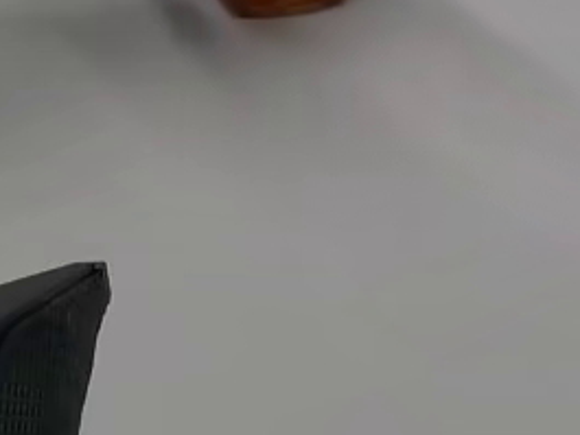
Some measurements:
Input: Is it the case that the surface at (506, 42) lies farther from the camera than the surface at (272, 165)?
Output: yes
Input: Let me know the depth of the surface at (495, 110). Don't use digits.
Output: thirty centimetres
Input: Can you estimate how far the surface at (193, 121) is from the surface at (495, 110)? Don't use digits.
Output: eleven centimetres
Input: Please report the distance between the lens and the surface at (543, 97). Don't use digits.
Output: thirty-one centimetres
